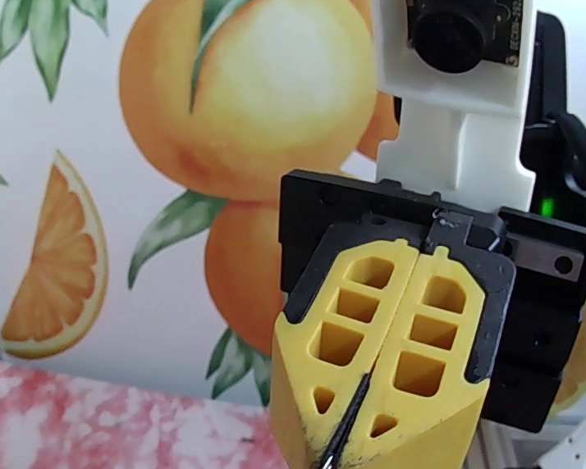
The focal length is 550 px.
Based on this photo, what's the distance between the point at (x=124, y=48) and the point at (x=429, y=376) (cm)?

62.4

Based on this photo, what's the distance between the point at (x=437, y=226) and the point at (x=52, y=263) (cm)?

71.4

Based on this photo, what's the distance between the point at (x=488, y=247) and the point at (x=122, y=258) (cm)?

65.2

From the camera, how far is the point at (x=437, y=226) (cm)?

14.2

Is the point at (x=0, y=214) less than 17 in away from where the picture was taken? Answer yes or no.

No

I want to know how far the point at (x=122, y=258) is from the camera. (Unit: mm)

727

